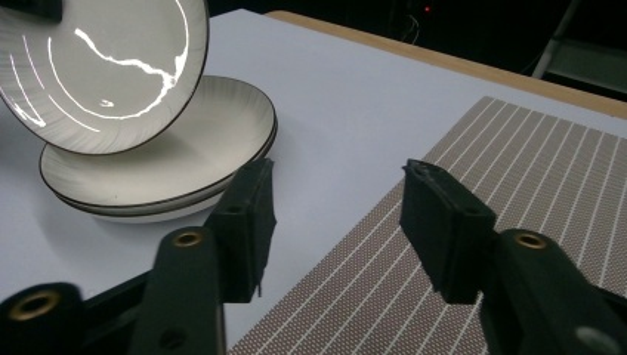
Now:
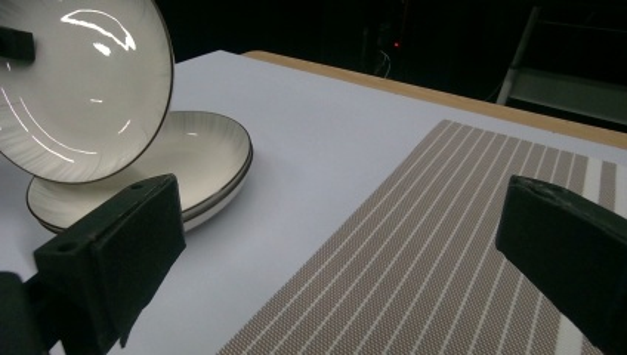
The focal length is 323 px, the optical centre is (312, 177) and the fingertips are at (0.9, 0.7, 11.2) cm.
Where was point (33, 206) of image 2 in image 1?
[46, 174]
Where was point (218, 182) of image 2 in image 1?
[239, 156]
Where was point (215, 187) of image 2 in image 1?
[239, 160]
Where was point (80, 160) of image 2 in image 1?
[100, 129]
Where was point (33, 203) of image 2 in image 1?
[46, 171]
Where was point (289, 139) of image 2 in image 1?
[314, 110]
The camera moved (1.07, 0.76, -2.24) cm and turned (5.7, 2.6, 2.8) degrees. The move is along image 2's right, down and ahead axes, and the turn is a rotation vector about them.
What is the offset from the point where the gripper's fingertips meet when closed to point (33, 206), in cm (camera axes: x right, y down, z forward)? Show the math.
Match in image 1: (46, 174)
Lens distortion: small
With the camera's turn undone = (46, 174) rotated by (-5.7, -2.6, -2.8) degrees = (20, 221)
Shift in y = 221 - 206 = 15 px
Pixels from centre = 221 - 177 = 44 px
Depth = (focal length * move down - pixels from centre * move ahead) / shift = (323 * 0.76 - 44 * (-2.24)) / 15 = (245.48 - (-98.56)) / 15 = 344.04 / 15 = 22.9 cm
Right of the camera: about -20.1 cm
Down from the camera: about 2.1 cm
Offset = (right, down, depth) - fingertips = (-20.1, 2.1, 22.9) - (0.9, 0.7, 11.2) = (-21.0, 1.4, 11.7) cm
Between the fingers? no
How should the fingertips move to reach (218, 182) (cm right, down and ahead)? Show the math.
Match in image 1: (239, 156)
Lens distortion: small
With the camera's turn undone = (239, 156) rotated by (-5.7, -2.6, -2.8) degrees = (223, 192)
Shift in y = 192 - 182 = 10 px
Pixels from centre = 192 - 177 = 15 px
Depth = (focal length * move down - pixels from centre * move ahead) / shift = (323 * 0.76 - 15 * (-2.24)) / 10 = (245.48 - (-33.6)) / 10 = 279.08 / 10 = 27.9 cm
Right of the camera = (x - centre x) * depth / focal length = (218 - 312) * 27.9 / 323 = -8.1 cm
Down from the camera = (y - centre y) * depth / focal length = (182 - 177) * 27.9 / 323 = 0.4 cm
Offset = (right, down, depth) - fingertips = (-8.1, 0.4, 27.9) - (0.9, 0.7, 11.2) = (-9.0, -0.3, 16.7) cm
Between the fingers? no
